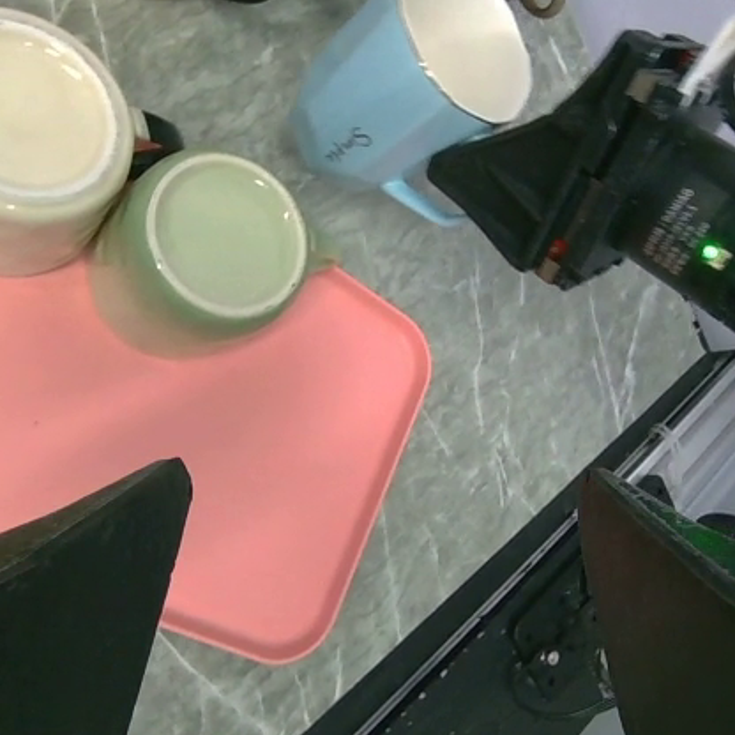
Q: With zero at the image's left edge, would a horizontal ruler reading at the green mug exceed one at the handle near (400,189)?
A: no
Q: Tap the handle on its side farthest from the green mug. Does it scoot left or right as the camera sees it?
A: left
